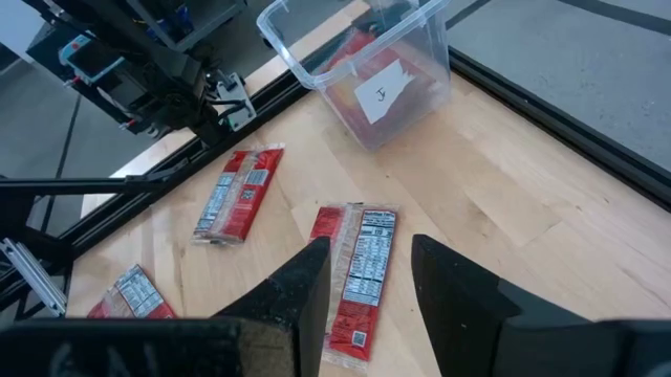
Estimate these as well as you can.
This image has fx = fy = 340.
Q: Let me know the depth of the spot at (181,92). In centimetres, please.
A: 51.2 centimetres.
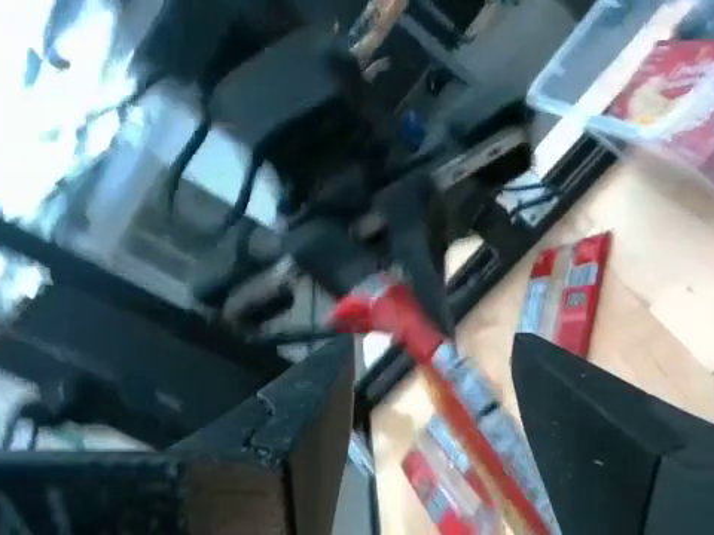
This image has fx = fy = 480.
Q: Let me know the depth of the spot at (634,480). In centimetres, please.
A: 6.0 centimetres.
